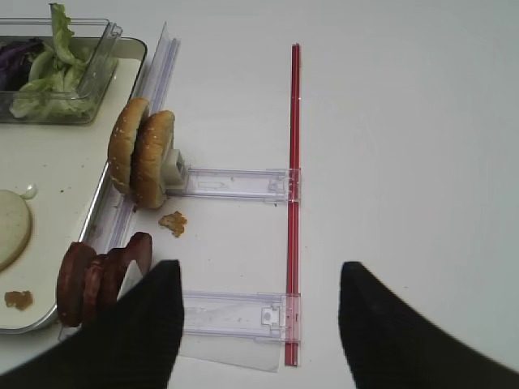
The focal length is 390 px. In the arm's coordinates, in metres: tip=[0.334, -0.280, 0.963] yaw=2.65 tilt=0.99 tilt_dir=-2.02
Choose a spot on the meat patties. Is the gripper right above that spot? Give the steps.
Meat patties: pixel (99, 272)
Where the gripper would land: below the image
Error right in the image ~ -0.128 m
Error up in the image ~ 0.071 m
Image right, in the arm's axes = (cos(yaw), sin(yaw)) = (cos(2.65), sin(2.65)) = (-0.882, 0.472)
Image up, in the arm's axes = (-sin(yaw), cos(yaw)) = (-0.472, -0.882)
Move = error right * image right + error up * image up = -0.128 * (-0.882, 0.472) + 0.071 * (-0.472, -0.882) = (0.079, -0.123) m
Target = tip + move = (0.334, -0.280) + (0.079, -0.123) = (0.413, -0.403) m
Length of the move = sqrt(0.079**2 + (-0.123)**2) = 0.146 m
Lined up (within 0.02 m)? 0.146 >= 0.02, so no
